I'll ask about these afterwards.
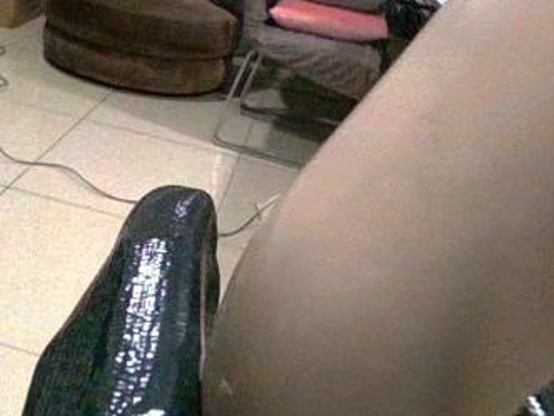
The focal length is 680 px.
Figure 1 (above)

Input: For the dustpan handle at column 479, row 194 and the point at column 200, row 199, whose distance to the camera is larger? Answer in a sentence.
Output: Between the dustpan handle at column 479, row 194 and the point at column 200, row 199, the more distant from the lens is the point at column 200, row 199.
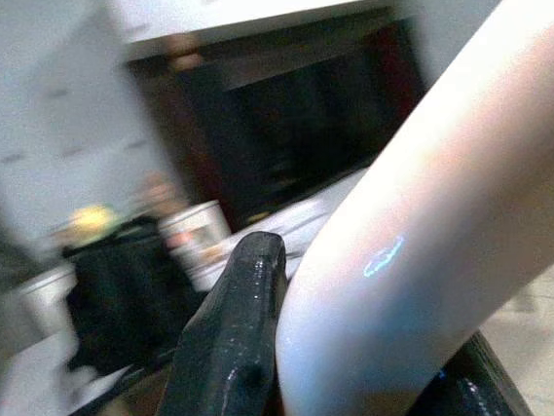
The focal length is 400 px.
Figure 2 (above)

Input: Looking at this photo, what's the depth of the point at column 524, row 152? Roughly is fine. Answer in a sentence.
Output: From where the picture was taken, the point at column 524, row 152 is about 2 inches away.
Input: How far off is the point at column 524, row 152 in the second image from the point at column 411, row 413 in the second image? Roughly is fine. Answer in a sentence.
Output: The distance separating the point at column 411, row 413 in the second image and the point at column 524, row 152 in the second image is roughly 2 inches.
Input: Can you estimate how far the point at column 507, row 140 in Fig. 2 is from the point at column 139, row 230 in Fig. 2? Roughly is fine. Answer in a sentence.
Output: The direct distance between the point at column 139, row 230 in Fig. 2 and the point at column 507, row 140 in Fig. 2 works out to 31 inches.
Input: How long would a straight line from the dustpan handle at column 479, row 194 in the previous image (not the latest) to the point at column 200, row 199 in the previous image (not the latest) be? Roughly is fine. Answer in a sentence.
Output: The segment joining the dustpan handle at column 479, row 194 in the previous image (not the latest) and the point at column 200, row 199 in the previous image (not the latest) has a length of 2 inches.
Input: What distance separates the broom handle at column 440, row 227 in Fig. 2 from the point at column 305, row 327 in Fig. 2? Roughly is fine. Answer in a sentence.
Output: The distance of the broom handle at column 440, row 227 in Fig. 2 from the point at column 305, row 327 in Fig. 2 is about 1 inch.
